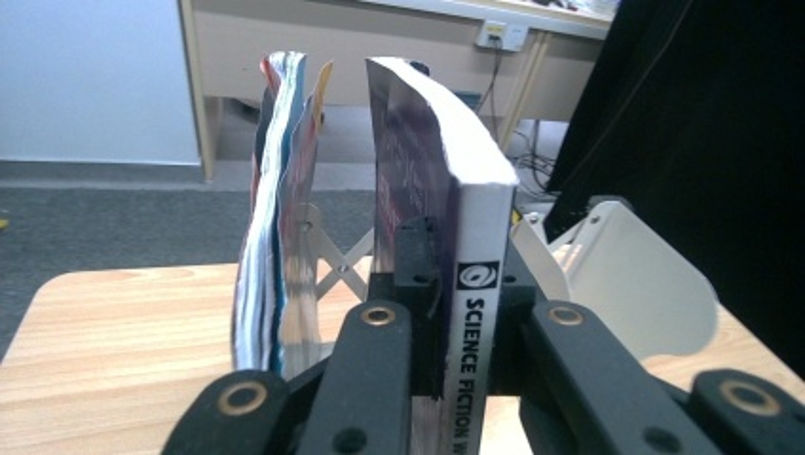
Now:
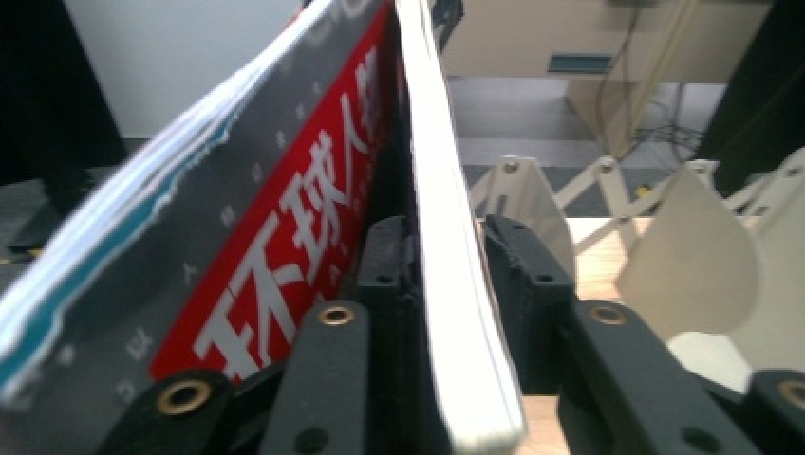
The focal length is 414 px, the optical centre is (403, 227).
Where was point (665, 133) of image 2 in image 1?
[527, 161]
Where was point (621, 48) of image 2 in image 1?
[488, 88]
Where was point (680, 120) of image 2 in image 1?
[538, 149]
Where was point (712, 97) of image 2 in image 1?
[561, 131]
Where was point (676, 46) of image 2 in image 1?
[531, 89]
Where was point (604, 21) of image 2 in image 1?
[474, 65]
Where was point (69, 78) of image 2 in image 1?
out of view
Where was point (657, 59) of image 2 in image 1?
[517, 99]
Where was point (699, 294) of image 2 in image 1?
hidden
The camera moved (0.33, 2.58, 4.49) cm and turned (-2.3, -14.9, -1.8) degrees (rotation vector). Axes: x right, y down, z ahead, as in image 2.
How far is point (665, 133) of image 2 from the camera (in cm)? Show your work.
In image 1: (527, 161)
Lens distortion: small
Without the rotation = (527, 161) rotated by (2.3, 14.9, 1.8) degrees = (662, 141)
Parallax in y = 141 - 133 = 8 px, too small to triangulate
Depth by eye ≈ 177.9 cm
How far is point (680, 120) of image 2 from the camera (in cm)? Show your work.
In image 1: (538, 149)
Lens distortion: small
Without the rotation = (538, 149) rotated by (2.3, 14.9, 1.8) degrees = (677, 127)
Parallax in y = 127 - 120 = 7 px, too small to triangulate
Depth by eye ≈ 179.2 cm
